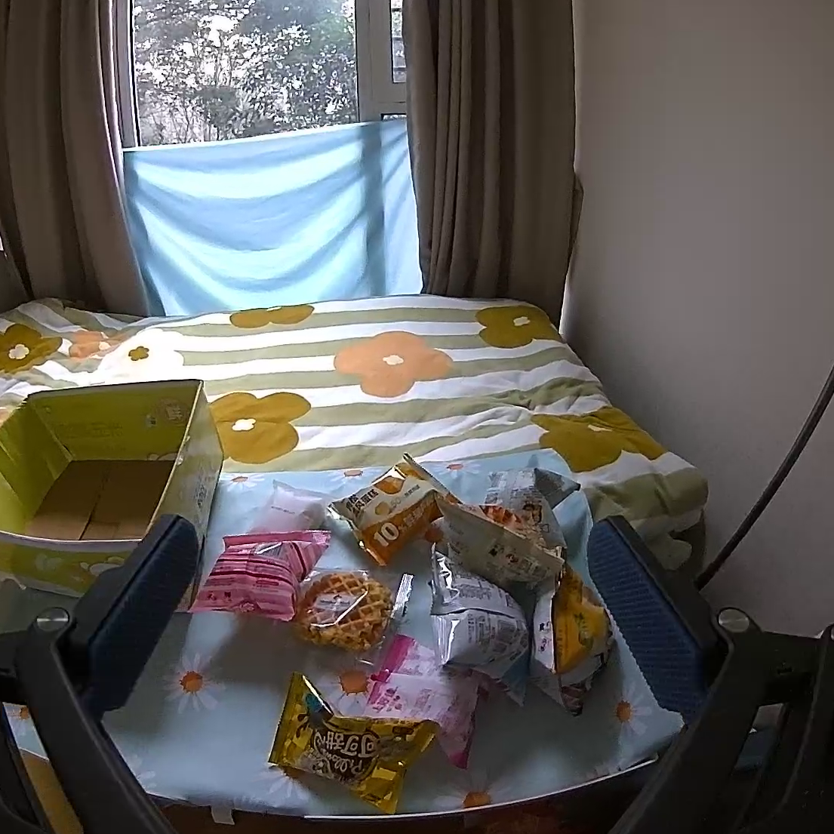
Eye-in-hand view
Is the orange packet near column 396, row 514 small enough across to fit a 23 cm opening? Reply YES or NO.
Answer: YES
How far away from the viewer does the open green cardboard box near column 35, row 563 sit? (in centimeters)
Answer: It's roughly 33.4 cm from the lens.
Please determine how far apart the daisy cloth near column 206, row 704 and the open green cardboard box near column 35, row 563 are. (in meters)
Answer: Close to 0.217 m.
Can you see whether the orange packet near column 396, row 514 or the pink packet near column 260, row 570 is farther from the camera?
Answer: That would be the orange packet.
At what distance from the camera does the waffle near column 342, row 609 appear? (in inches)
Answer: Its depth is about 15.1 in.
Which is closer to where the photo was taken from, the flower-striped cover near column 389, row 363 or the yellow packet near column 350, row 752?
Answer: The yellow packet is closest.
